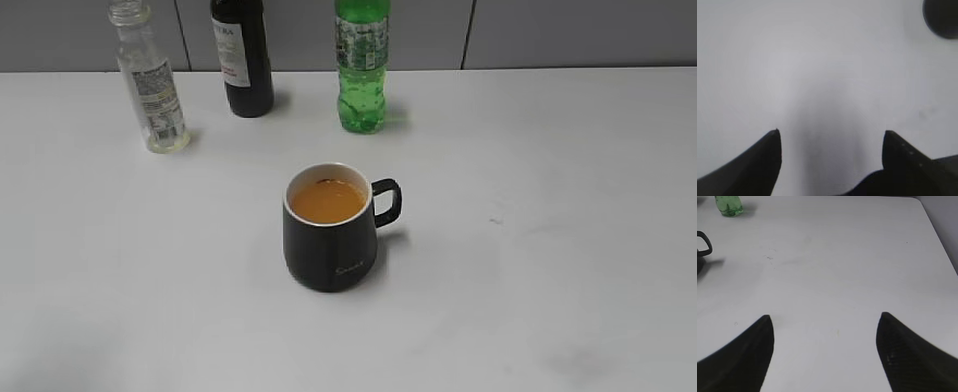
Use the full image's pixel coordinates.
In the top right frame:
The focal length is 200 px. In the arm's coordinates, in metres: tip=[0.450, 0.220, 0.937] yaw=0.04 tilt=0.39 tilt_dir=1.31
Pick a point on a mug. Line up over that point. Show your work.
Mug: at (941, 17)
Going straight down, the gripper lands at: (815, 115)
Gap right in the picture ≈ 0.181 m
Gap up in the picture ≈ 0.147 m
Picture right, in the arm's axes = (cos(yaw), sin(yaw)) = (cos(0.04), sin(0.04)) = (0.999, 0.040)
Picture up, in the arm's axes = (-sin(yaw), cos(yaw)) = (-0.040, 0.999)
Move = gap right × picture right + gap up × picture up = 0.181 × (0.999, 0.040) + 0.147 × (-0.040, 0.999) = (0.175, 0.154) m
Target = tip + move = (0.450, 0.220) + (0.175, 0.154) = (0.625, 0.374) m
Distance to move = √(0.175² + 0.154²) = 0.233 m
Lined up before moving (within 0.02 m)? 0.233 ≥ 0.02, so no
